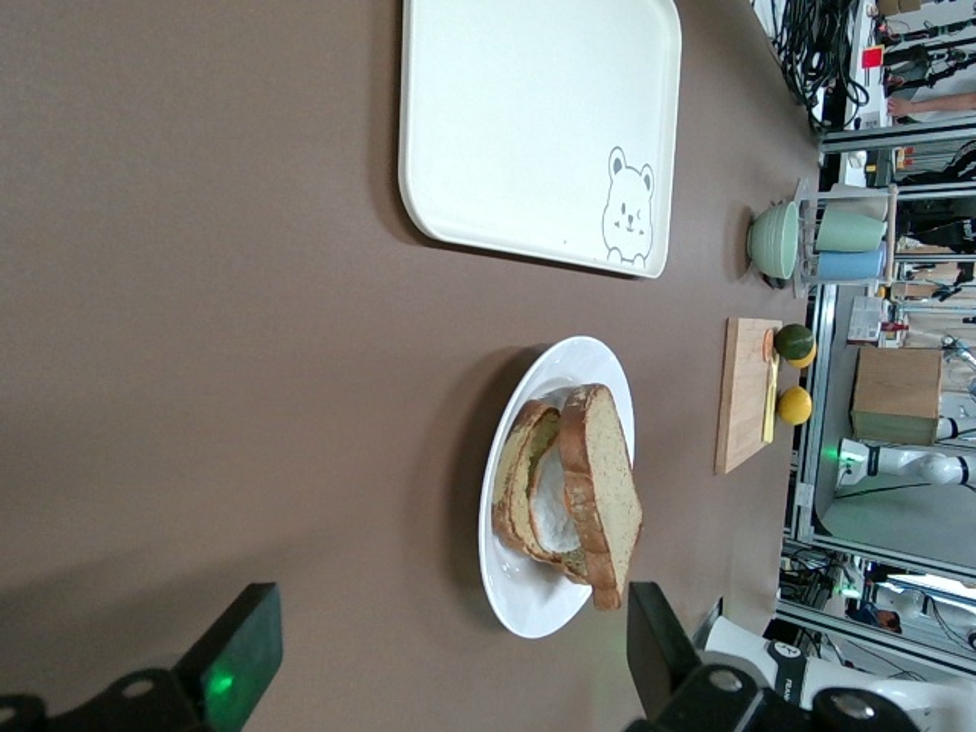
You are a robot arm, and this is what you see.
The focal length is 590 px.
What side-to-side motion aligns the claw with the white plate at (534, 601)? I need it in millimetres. Right 40 millimetres
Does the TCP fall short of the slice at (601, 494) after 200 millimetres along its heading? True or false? True
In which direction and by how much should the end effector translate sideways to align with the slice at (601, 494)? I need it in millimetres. Right 84 millimetres
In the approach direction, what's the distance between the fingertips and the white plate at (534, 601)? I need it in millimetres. 259 millimetres
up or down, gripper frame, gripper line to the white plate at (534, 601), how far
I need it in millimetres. Down 129 millimetres
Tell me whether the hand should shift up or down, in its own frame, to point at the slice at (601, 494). Down
